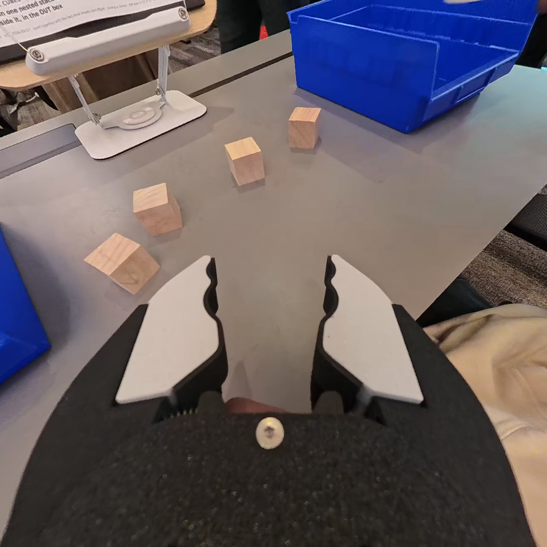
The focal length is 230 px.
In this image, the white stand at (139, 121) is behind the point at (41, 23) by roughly 0.160 m.
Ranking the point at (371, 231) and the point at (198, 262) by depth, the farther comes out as the point at (371, 231).
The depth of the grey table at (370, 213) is 0.265 m.
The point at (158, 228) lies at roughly 0.273 m from the camera.
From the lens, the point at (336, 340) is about 0.075 m away.
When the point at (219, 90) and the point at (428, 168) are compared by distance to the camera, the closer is the point at (428, 168).
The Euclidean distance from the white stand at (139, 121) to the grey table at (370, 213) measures 0.447 m.
